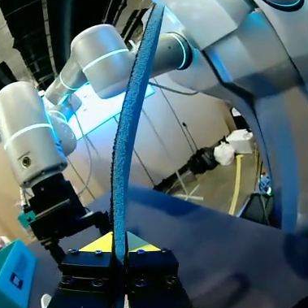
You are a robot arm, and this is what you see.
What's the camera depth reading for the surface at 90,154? 84.0 in
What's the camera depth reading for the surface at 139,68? 2.9 in
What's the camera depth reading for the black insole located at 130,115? 2.9 in
